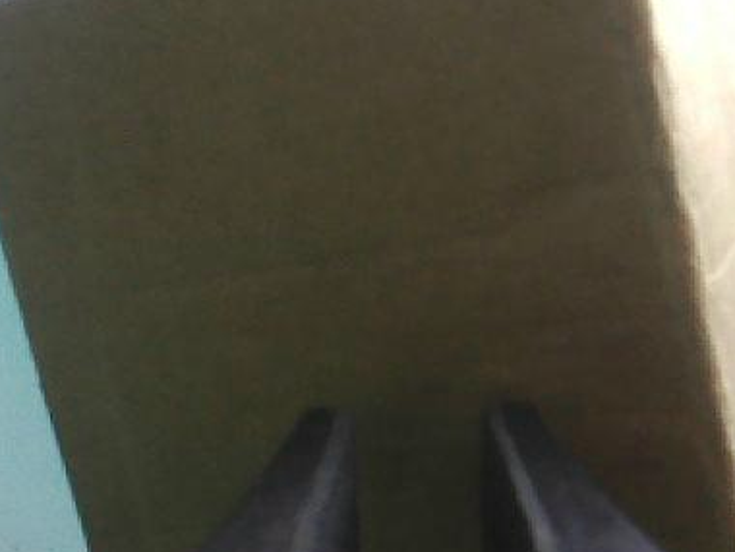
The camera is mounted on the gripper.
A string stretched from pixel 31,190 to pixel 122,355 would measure 2.7 cm.
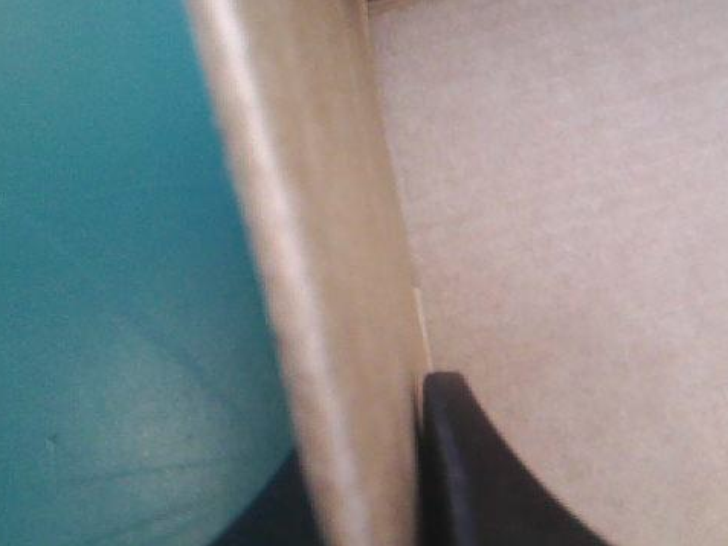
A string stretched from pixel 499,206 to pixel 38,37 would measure 9.9 cm.
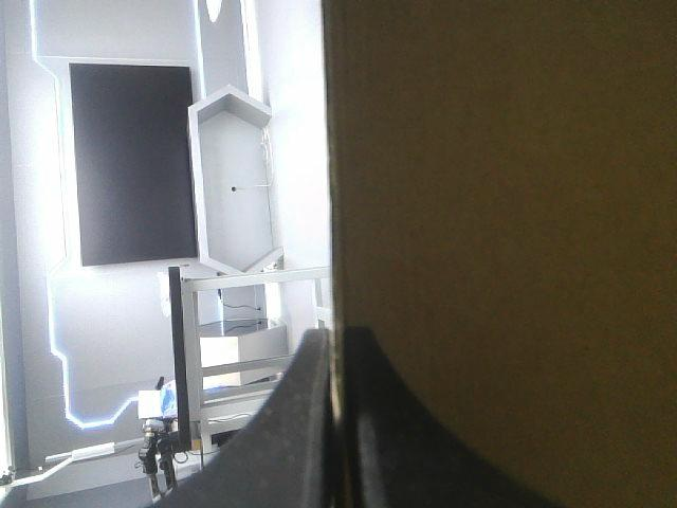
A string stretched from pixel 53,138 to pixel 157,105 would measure 88.1 cm.
